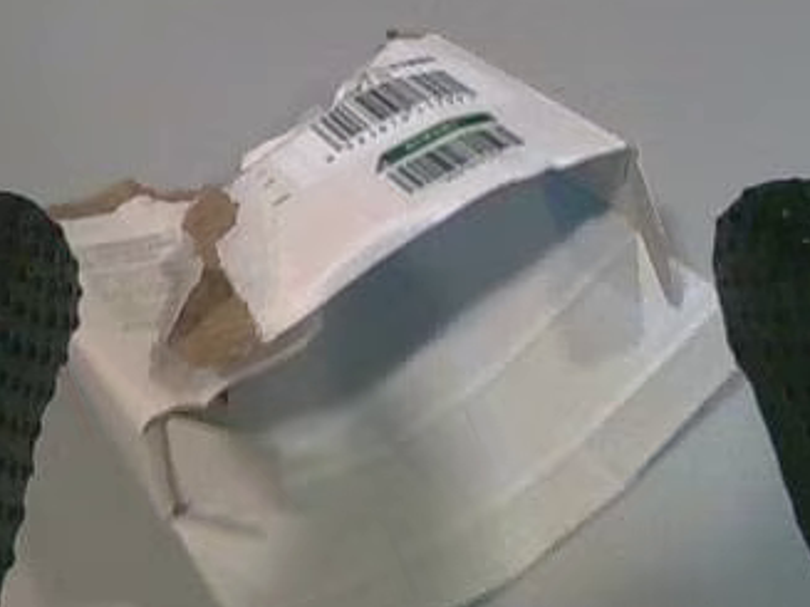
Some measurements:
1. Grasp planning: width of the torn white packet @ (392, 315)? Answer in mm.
103 millimeters.
